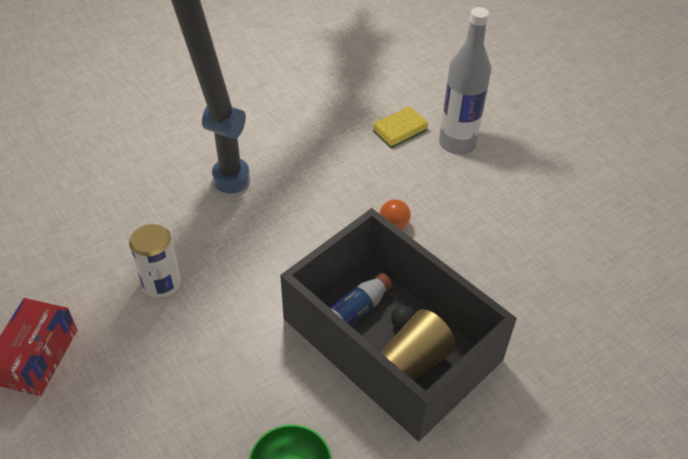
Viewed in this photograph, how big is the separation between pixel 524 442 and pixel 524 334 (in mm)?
190

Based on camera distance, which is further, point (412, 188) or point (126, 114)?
point (126, 114)

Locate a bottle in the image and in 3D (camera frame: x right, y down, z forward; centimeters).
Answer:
(362,299), at (2.9, 11.2, 128.9)

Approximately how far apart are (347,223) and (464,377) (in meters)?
0.407

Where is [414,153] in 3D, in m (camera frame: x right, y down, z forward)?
(0.139, -0.150, 1.572)

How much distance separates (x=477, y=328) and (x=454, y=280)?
92 mm

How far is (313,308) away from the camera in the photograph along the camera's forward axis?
3.931 ft

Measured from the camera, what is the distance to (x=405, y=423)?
1.177 meters

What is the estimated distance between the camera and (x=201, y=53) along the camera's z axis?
122.0cm

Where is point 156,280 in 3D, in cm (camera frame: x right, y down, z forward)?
(-30.3, 8.2, 129.4)

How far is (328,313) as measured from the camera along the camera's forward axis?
1.179m

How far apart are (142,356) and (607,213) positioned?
0.863 metres

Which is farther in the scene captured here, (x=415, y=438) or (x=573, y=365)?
(x=573, y=365)

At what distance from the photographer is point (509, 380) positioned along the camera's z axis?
1.249 meters

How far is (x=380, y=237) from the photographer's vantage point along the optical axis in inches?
52.03

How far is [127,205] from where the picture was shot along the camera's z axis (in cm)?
147.0

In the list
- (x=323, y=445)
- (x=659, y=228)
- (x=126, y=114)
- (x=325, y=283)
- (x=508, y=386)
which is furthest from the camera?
(x=126, y=114)

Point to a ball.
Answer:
(401, 316)

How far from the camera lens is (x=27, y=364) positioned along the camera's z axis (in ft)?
3.865
